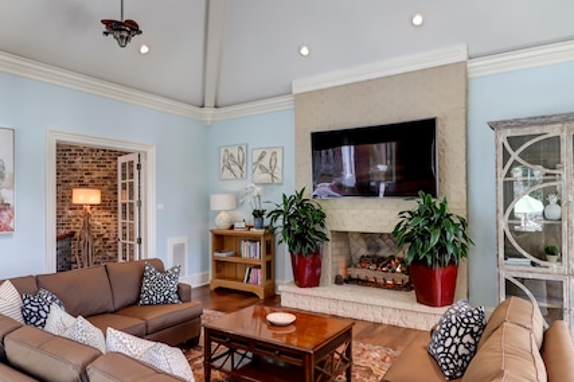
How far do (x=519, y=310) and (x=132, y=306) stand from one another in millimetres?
3023

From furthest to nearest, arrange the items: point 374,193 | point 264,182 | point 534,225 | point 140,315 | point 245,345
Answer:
point 264,182, point 374,193, point 534,225, point 140,315, point 245,345

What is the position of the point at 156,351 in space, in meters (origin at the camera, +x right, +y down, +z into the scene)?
(-0.53, 0.65, 1.59)

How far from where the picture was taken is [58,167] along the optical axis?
6.90 m

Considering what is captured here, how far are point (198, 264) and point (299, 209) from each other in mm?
2196

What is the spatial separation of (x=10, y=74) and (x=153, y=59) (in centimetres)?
164

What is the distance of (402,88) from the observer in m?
4.89

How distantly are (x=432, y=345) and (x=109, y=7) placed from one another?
4269 mm

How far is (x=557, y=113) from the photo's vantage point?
13.5 ft

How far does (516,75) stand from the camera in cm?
445

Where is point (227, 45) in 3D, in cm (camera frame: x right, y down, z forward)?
(-80, -192, 531)

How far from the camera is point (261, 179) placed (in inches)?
241

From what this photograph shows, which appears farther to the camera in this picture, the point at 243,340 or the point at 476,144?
the point at 476,144

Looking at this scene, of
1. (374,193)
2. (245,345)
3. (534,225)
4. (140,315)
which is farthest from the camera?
(374,193)

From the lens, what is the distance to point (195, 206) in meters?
6.41

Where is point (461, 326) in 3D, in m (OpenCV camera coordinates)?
(0.98, 0.77, 2.38)

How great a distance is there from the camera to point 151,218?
5.67 meters

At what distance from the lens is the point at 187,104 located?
6.25m

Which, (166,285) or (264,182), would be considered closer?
(166,285)

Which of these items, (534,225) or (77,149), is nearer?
(534,225)

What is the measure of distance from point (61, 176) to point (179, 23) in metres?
3.91

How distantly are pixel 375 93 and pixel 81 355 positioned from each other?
4421 mm

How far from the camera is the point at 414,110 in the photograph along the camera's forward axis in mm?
4816
